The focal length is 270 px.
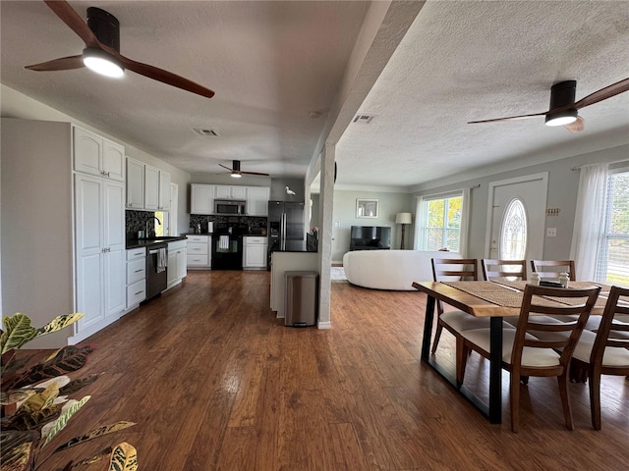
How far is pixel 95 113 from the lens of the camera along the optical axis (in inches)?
121

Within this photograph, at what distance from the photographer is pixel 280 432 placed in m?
1.63

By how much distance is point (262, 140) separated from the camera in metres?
3.87

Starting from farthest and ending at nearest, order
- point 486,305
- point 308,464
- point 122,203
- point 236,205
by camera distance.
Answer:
1. point 236,205
2. point 122,203
3. point 486,305
4. point 308,464

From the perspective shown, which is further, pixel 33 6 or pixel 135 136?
pixel 135 136

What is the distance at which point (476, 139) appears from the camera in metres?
3.64

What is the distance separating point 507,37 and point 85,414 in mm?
3569

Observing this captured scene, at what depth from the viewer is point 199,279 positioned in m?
5.57

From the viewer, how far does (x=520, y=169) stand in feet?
14.8

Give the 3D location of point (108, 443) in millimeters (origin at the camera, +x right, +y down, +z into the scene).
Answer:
(-1165, 1176, 1531)

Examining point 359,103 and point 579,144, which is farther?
point 579,144

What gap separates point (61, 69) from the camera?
1.71 meters

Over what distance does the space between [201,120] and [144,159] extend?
235cm

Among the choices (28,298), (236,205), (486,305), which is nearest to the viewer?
(486,305)

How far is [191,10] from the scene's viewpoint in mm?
1539

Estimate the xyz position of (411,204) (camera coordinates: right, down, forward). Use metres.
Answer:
(2.97, -0.95, 8.30)

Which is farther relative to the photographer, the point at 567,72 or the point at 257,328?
the point at 257,328

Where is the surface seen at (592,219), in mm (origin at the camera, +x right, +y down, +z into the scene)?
(3441, -201, 3354)

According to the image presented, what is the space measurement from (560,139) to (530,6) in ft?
9.73

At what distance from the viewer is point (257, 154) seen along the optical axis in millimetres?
4695

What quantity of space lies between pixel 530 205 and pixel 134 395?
5.54m

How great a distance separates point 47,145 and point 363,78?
2873mm

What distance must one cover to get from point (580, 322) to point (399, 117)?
7.66 ft
